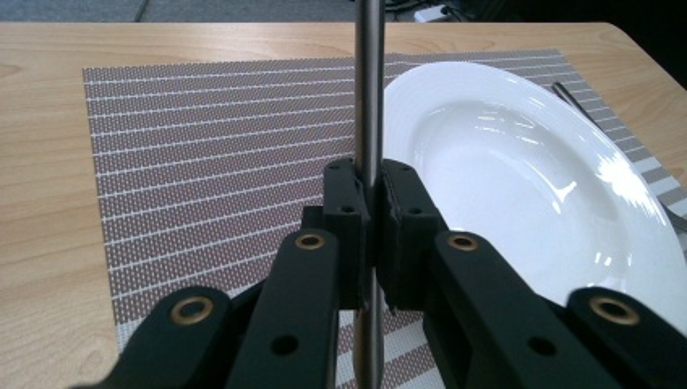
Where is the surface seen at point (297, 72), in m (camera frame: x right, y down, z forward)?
(-0.033, -0.088, 0.251)

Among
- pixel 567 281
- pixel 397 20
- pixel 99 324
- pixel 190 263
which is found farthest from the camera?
pixel 397 20

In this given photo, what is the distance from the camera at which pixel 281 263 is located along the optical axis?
68 mm

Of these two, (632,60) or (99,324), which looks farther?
(632,60)

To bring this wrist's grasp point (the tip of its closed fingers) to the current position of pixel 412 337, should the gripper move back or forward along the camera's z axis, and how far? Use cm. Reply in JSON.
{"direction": "forward", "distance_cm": 6.9}

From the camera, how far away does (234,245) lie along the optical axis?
176 millimetres

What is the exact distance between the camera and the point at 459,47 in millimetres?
334

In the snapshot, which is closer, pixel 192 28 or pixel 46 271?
pixel 46 271

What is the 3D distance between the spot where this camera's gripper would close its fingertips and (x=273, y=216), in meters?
0.09

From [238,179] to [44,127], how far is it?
3.95 inches

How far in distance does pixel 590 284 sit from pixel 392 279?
19.2cm

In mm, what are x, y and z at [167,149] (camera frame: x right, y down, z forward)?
(-96, -25, 192)

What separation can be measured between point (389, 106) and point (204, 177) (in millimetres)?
113

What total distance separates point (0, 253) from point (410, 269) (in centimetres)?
17.2

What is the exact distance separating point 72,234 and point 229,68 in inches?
5.35

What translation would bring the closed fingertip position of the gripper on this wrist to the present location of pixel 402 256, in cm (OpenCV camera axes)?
(0.9, 1.9, -2.8)

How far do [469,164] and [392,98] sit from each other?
0.07 metres

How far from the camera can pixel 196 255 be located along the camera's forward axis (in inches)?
6.62

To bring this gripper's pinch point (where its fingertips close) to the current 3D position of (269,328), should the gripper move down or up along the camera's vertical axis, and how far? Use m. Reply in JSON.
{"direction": "down", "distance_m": 0.025}

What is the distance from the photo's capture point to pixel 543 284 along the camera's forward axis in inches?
8.27

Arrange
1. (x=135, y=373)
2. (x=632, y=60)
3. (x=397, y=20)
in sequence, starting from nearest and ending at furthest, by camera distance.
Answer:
(x=135, y=373)
(x=632, y=60)
(x=397, y=20)

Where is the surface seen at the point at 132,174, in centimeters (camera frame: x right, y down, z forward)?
(-10.8, -1.1, 17.9)

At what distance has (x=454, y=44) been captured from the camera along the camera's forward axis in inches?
13.20

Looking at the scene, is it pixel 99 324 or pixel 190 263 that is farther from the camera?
pixel 190 263

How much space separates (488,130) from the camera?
0.26 meters

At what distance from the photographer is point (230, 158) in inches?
7.89

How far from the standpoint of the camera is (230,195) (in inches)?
7.43
